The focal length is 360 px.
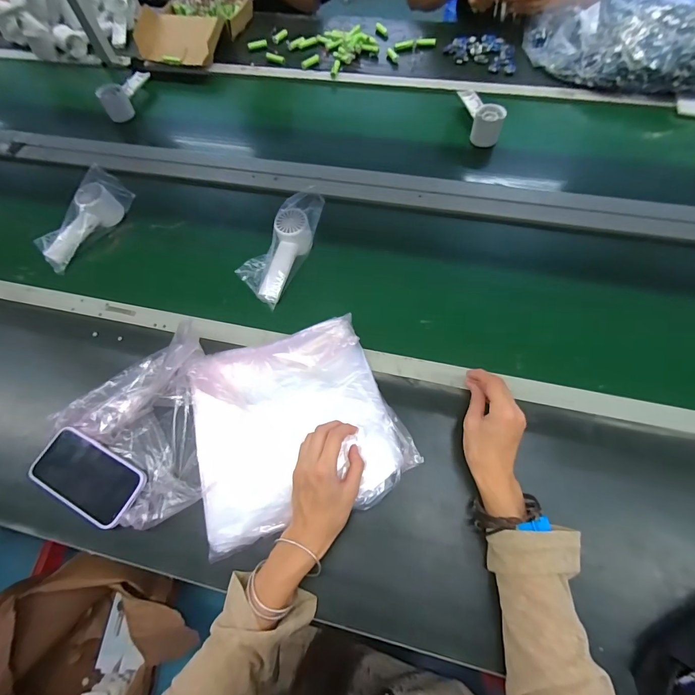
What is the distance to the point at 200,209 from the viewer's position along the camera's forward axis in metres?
0.74

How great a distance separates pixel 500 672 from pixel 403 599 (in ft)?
0.36

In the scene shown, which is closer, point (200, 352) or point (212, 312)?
point (200, 352)

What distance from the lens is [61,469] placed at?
471 mm

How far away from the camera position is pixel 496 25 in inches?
39.22

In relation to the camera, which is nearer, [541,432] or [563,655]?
[563,655]

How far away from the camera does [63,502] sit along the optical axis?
0.47 meters

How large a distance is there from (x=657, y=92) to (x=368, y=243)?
0.68m

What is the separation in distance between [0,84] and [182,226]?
104.0cm

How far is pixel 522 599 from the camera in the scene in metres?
0.36

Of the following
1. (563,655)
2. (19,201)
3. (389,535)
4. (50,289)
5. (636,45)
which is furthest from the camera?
(19,201)

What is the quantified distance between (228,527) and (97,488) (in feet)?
0.61

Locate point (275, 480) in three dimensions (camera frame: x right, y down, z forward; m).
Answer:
(-0.088, 0.163, 0.438)

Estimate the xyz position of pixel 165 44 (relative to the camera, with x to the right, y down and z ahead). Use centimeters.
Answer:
(-46.4, -77.3, 91.1)

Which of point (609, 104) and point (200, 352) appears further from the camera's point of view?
point (609, 104)

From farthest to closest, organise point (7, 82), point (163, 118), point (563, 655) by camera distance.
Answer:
point (7, 82) > point (163, 118) > point (563, 655)

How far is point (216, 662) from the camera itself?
1.103 ft

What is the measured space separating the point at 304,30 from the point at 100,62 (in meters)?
0.60

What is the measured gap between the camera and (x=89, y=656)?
3.059ft

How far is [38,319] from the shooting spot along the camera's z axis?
22.92 inches

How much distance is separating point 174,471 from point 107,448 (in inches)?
4.10

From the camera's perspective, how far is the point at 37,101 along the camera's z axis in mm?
1159

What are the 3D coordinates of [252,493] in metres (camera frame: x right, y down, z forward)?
(-0.116, 0.179, 0.437)
